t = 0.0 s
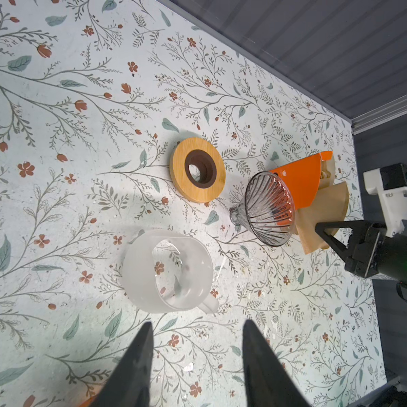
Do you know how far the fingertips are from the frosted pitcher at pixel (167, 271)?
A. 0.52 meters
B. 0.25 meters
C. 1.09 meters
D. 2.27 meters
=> B.
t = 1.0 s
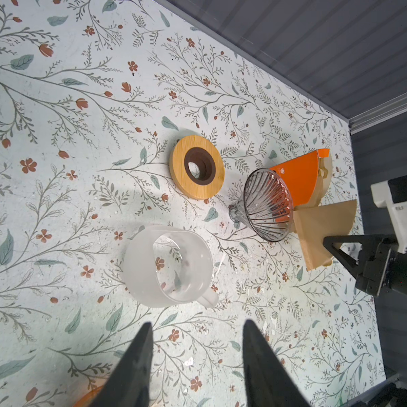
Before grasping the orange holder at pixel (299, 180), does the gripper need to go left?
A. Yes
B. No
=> B.
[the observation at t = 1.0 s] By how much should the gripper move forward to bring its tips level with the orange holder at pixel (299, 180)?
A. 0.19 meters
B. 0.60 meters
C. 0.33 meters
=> C.
